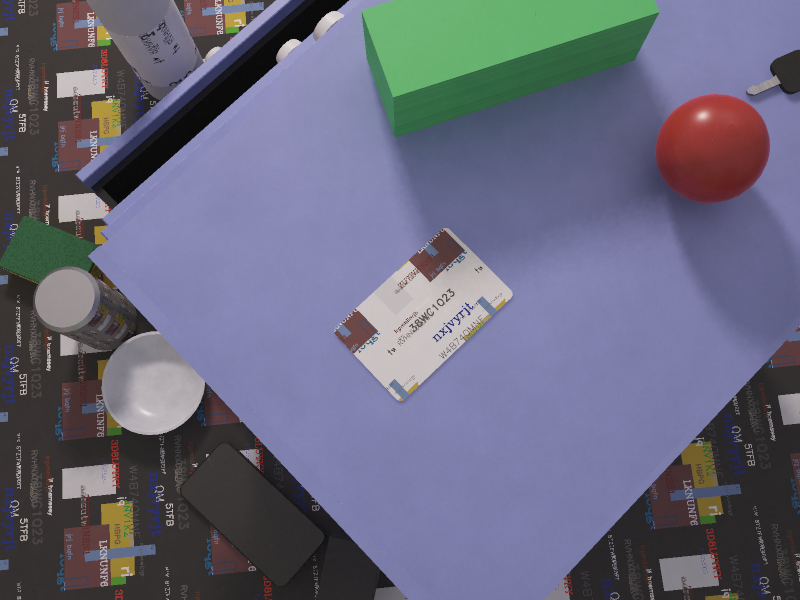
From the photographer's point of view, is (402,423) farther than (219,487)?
No

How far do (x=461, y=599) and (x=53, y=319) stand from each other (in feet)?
1.81

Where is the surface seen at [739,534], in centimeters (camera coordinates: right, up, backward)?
(35.4, -24.5, -87.9)

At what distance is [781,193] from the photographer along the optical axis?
0.47 meters

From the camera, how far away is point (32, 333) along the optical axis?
3.074 ft

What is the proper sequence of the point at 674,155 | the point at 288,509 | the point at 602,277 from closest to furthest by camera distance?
the point at 674,155, the point at 602,277, the point at 288,509

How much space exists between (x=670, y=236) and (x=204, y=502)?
1.984ft

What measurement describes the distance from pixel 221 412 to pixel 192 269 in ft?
1.57

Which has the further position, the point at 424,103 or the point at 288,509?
the point at 288,509

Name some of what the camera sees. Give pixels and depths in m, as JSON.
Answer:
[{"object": "bowl", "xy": [150, 385], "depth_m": 0.918}, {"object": "phone", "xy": [253, 514], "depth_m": 0.883}]

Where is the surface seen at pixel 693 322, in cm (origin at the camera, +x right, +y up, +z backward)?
(15.8, -1.2, -45.4)

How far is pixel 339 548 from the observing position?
0.79 m

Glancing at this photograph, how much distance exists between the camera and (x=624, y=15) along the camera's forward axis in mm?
438

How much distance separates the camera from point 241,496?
0.89 meters

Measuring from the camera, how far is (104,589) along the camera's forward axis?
2.879 feet

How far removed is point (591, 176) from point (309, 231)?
16.1cm

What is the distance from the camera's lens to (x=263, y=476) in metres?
0.89

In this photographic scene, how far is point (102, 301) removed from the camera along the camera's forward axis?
82.9cm
